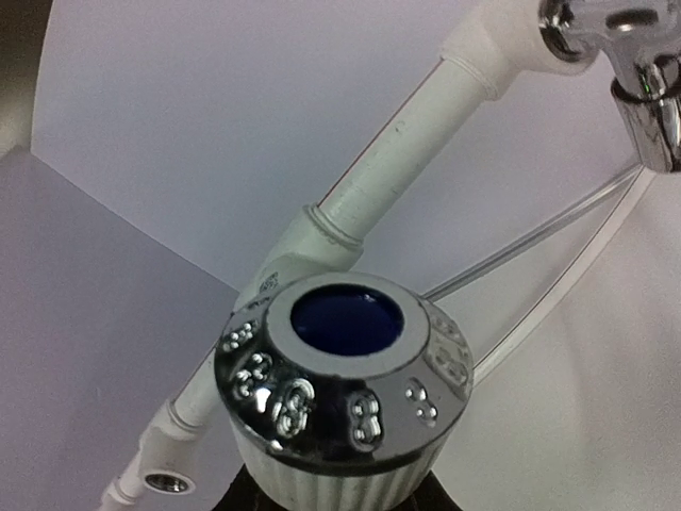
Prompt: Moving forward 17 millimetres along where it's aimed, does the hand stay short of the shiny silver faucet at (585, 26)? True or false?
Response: True

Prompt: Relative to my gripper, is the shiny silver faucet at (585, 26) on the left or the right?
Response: Right

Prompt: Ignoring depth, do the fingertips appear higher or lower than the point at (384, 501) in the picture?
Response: Higher

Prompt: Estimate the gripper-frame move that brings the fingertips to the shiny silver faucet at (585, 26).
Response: Right 74 millimetres, up 116 millimetres, forward 39 millimetres

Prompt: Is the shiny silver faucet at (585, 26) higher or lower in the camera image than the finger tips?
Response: Higher

